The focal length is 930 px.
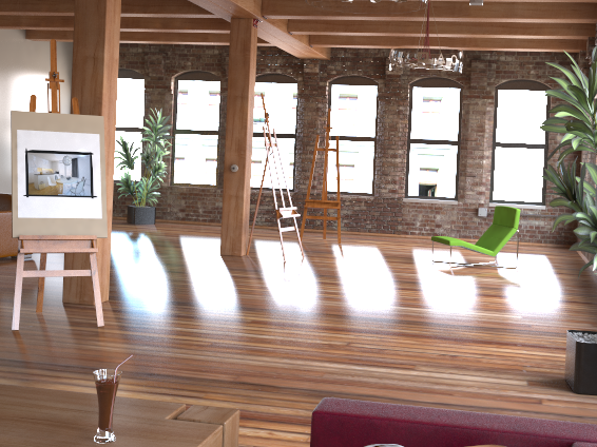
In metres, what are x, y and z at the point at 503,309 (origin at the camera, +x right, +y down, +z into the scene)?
(1.90, 0.79, 8.67)

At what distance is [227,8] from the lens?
36.9 ft

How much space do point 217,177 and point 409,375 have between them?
11.9m

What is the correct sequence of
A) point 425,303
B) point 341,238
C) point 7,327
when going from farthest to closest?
point 341,238, point 425,303, point 7,327

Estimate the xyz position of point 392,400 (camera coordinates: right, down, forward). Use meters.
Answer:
(0.52, 0.97, 5.21)

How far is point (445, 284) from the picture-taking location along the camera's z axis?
10306mm

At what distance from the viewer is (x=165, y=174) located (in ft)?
57.3

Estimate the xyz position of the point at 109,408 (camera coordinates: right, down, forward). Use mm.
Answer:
(-490, 478, 2449)

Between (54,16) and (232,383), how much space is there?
1015cm

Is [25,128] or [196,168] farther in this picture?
[196,168]

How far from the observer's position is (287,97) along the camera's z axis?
17015 millimetres

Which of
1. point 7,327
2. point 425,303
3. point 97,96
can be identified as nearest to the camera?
point 7,327

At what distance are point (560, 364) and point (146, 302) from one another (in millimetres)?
3592

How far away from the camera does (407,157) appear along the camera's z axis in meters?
16.6

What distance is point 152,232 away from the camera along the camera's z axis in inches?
596

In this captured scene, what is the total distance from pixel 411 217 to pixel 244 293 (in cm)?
800

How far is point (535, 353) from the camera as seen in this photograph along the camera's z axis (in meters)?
6.68

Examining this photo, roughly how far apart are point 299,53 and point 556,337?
9376 millimetres

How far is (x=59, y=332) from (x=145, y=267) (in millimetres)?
3932

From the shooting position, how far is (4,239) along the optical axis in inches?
413

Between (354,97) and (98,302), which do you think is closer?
(98,302)

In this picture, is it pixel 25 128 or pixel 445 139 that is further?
pixel 445 139

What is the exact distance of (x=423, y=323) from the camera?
7737 millimetres
